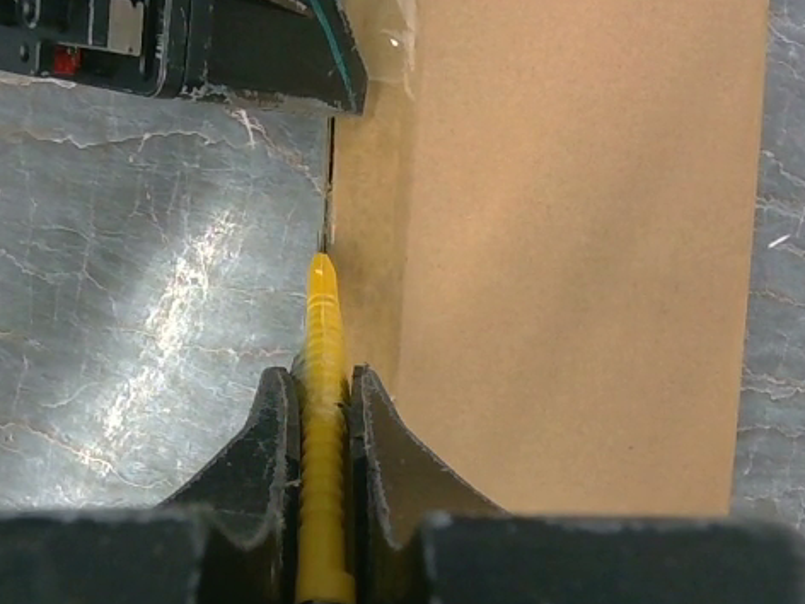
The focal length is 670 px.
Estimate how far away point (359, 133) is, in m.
0.212
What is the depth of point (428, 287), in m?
0.214
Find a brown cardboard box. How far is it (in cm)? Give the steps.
Location: (548, 168)
Edge pixels: (332, 197), (753, 222)
Span in pixels = sqrt((753 - 332)**2 + (222 - 197)**2) = 422 px
True span ~ 13.4 cm
Distance = focal length * true span / span in pixels = 670 * 13.4 / 422 = 21.3 cm
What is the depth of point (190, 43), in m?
0.122
